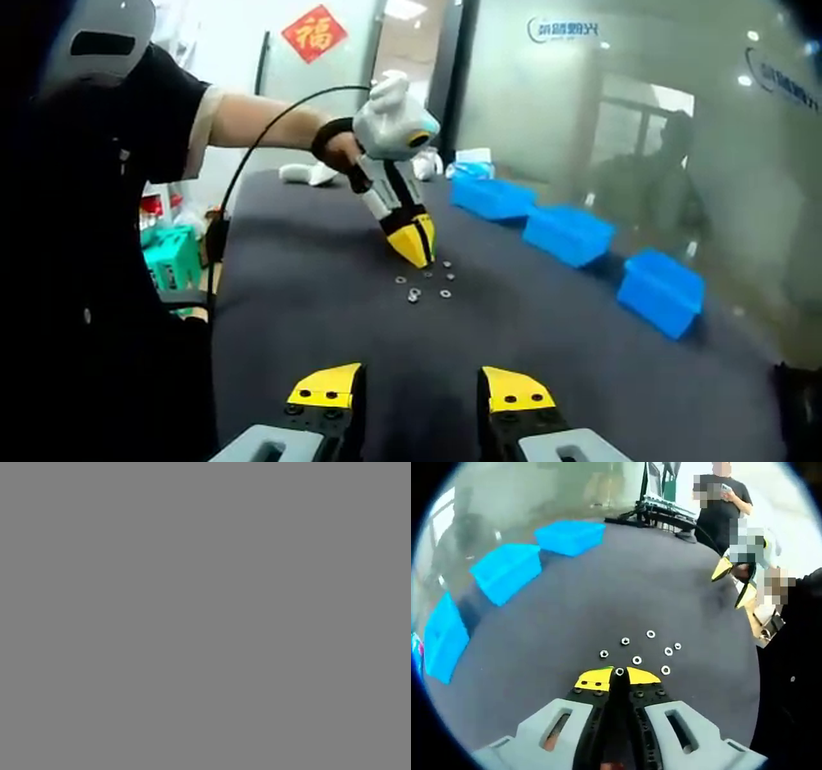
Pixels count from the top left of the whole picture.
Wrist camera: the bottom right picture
Roughly how far is the nut at (619, 672) from the dark desk at (604, 590) in the actual scene? Round it. Don't use digits.
Answer:
Twelve centimetres.
Along the viewing direction, how far away is the nut at (619, 672)? Round it. Don't use digits.
Answer:
Twelve centimetres.
camera to pixel (653, 639) distance pls
Round it. Don't use digits.
Answer:
Fifteen centimetres.
Judge whether the dark desk at (604, 590) lies more than 33 centimetres away from the camera.
Answer:
No.
Pixel (529, 704) and pixel (600, 592): how much farther off is the second one? Round it. Don't use digits.
Answer:
Eleven centimetres.
Tell me the distance from the camera to pixel (703, 709). Round it. Don't use digits.
Answer:
Nine centimetres.
